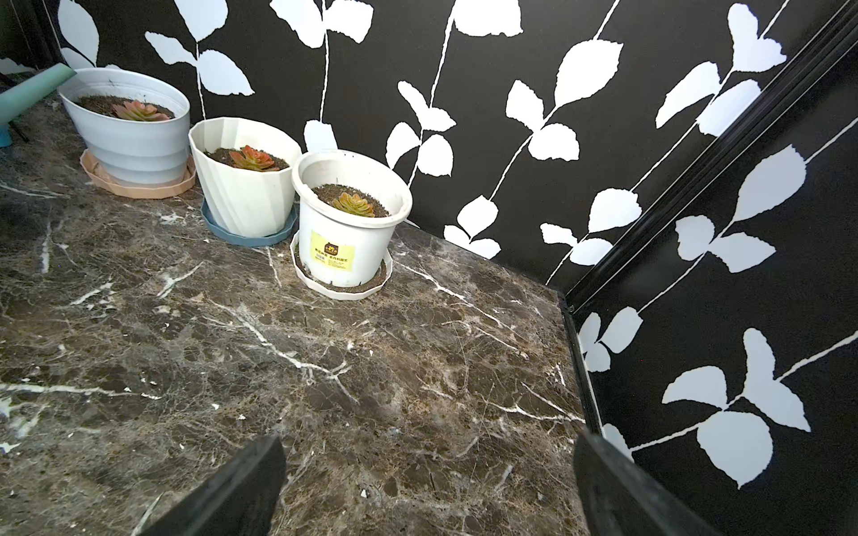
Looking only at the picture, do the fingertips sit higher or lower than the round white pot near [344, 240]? lower
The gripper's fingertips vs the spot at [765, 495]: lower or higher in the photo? higher
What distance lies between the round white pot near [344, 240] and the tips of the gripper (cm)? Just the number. 34.1
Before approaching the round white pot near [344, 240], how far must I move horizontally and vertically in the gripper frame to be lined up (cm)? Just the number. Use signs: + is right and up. -11.2, -5.4
